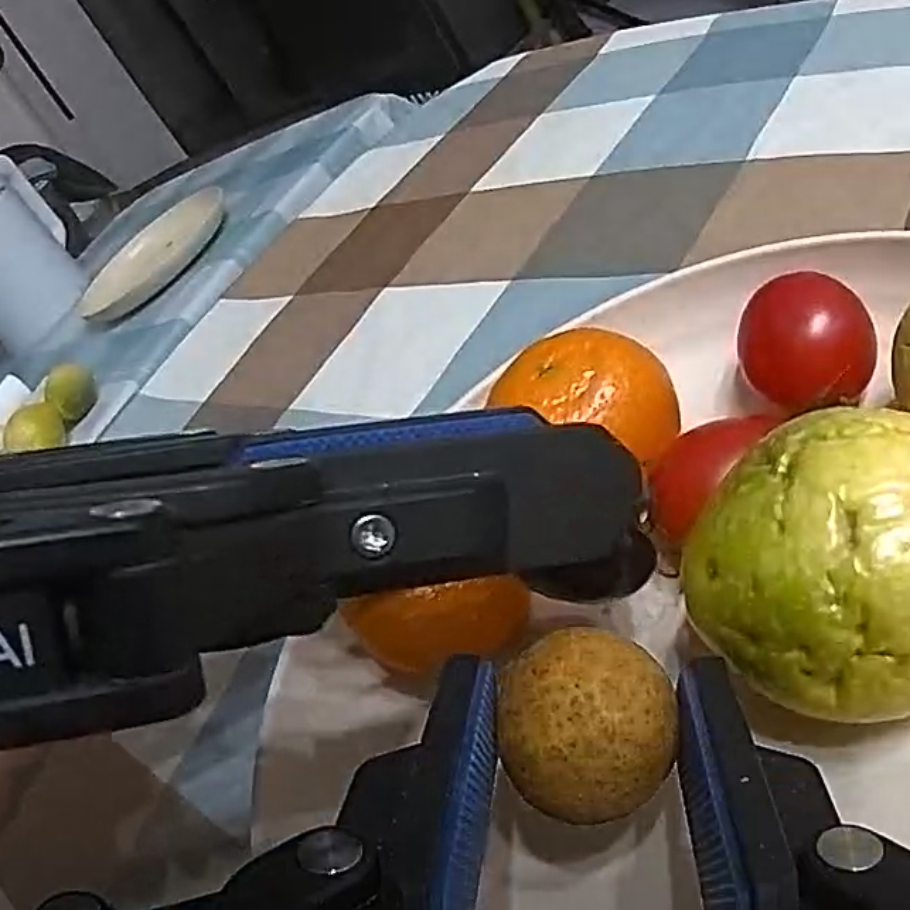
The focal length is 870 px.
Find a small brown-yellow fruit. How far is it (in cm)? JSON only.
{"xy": [585, 712], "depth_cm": 11.1}
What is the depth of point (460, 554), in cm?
11.5
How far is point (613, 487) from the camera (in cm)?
12.7
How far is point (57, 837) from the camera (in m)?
0.21
